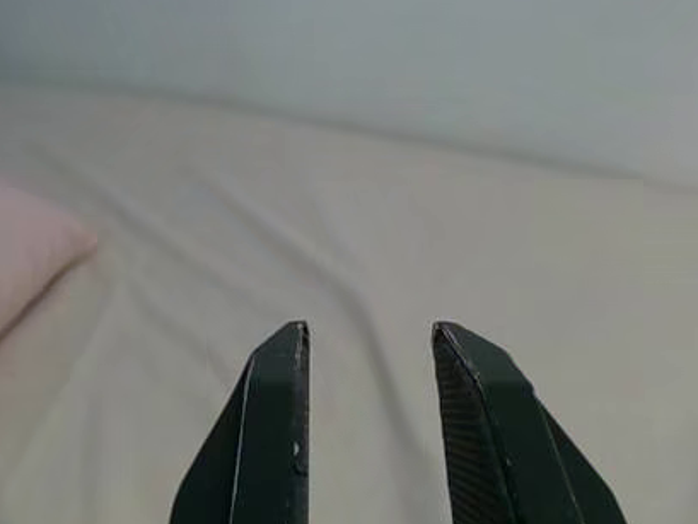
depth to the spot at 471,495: 85 mm.
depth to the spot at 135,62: 878 mm.
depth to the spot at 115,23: 854 mm.
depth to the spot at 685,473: 478 mm.
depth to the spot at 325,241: 668 mm.
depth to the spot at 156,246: 635 mm.
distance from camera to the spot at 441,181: 787 mm.
